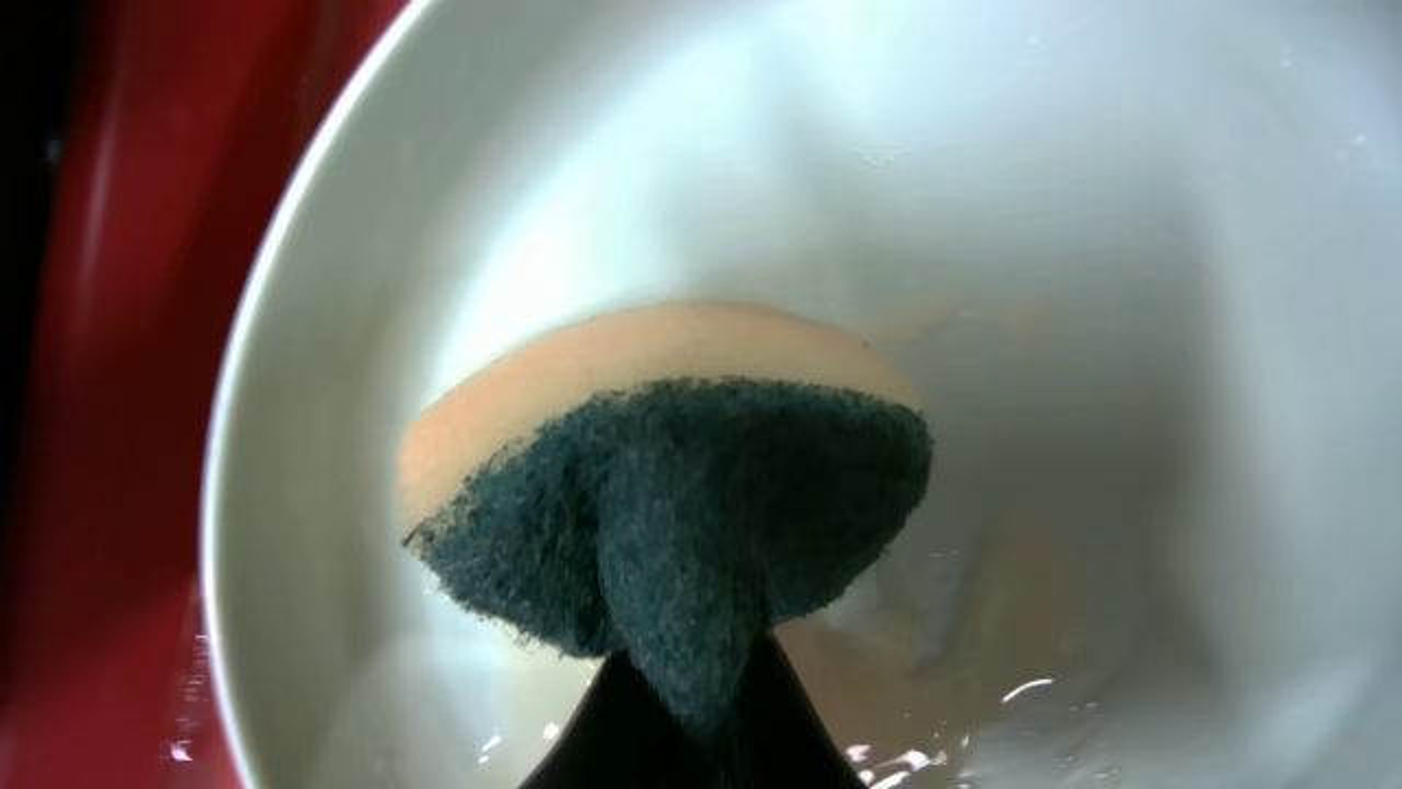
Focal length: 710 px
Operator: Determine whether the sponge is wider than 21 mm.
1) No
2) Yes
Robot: 2)
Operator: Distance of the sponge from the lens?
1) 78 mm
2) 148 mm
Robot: 1)
